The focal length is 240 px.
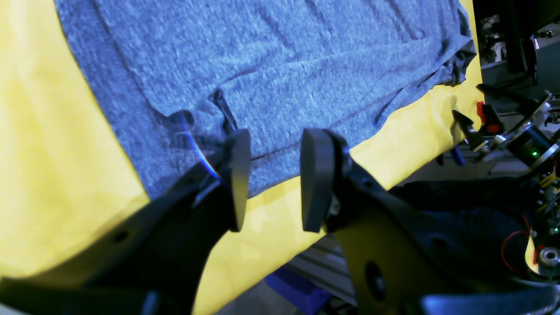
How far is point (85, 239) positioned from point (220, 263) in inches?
3.22

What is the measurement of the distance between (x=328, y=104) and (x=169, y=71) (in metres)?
0.14

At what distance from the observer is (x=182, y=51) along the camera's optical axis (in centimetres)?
15.6

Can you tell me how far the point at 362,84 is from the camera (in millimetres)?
266

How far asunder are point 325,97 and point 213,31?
11.4 cm

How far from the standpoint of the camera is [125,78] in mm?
136

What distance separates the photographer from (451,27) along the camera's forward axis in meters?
0.44

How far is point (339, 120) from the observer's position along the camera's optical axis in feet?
0.80

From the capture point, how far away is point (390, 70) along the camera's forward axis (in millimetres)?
301

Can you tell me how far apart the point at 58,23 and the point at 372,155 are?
0.28 metres

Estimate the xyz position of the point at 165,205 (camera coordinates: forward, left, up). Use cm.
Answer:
(7.1, 3.6, -1.4)

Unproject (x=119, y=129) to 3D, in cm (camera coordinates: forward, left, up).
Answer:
(13.3, 9.3, 1.7)

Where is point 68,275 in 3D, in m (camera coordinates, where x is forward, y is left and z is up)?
(0.045, 0.042, -0.022)

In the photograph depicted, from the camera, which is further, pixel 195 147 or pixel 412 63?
pixel 412 63

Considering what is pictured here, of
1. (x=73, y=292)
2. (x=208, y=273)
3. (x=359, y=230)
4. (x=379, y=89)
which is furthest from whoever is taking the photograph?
(x=379, y=89)

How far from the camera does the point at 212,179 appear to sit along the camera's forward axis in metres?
0.09

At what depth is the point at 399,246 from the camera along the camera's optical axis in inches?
2.52

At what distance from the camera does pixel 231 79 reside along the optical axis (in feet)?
0.57

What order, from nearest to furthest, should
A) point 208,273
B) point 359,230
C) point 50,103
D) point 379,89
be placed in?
point 359,230
point 50,103
point 208,273
point 379,89

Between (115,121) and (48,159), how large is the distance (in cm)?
3.5

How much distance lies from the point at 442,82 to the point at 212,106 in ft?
1.36

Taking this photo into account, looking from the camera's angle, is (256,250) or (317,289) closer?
(256,250)

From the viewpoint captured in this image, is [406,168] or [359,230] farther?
[406,168]
